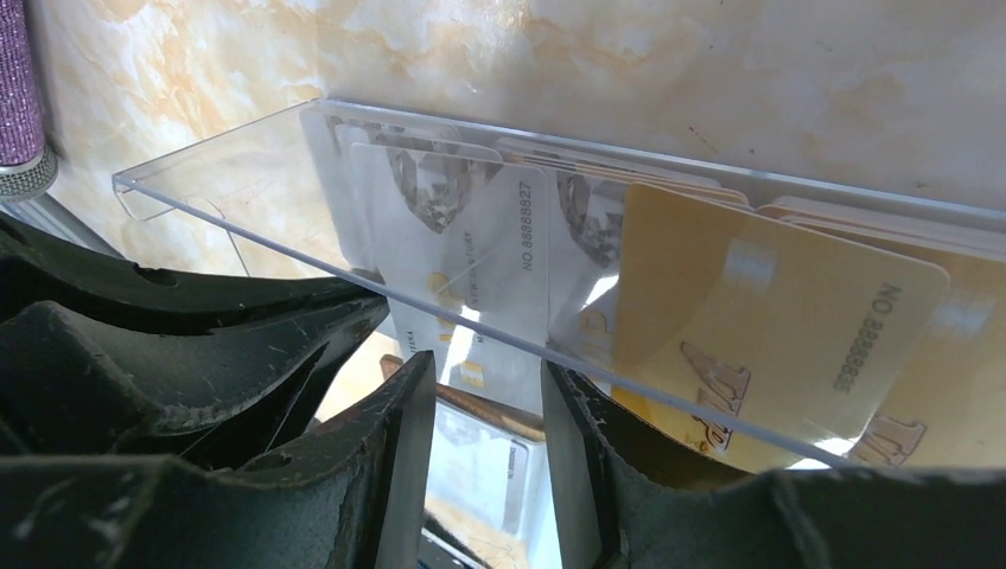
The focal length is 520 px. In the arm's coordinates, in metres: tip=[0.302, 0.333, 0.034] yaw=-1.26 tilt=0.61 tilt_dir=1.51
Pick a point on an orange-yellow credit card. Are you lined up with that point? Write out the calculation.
Orange-yellow credit card: at (777, 313)
Going straight down, the gripper lands at: (526, 318)
Gap right in the picture ≈ 0.064 m
Gap up in the picture ≈ 0.045 m
Picture right, in the arm's axes = (cos(yaw), sin(yaw)) = (cos(-1.26), sin(-1.26)) = (0.306, -0.952)
Picture up, in the arm's axes = (-sin(yaw), cos(yaw)) = (0.952, 0.306)
Move = gap right × picture right + gap up × picture up = 0.064 × (0.306, -0.952) + 0.045 × (0.952, 0.306) = (0.062, -0.047) m
New position = tip + move = (0.302, 0.333) + (0.062, -0.047) = (0.364, 0.286) m
Length of the move = √(0.062² + (-0.047)²) = 0.078 m
Lined up (within 0.02 m)? 0.078 ≥ 0.02, so no
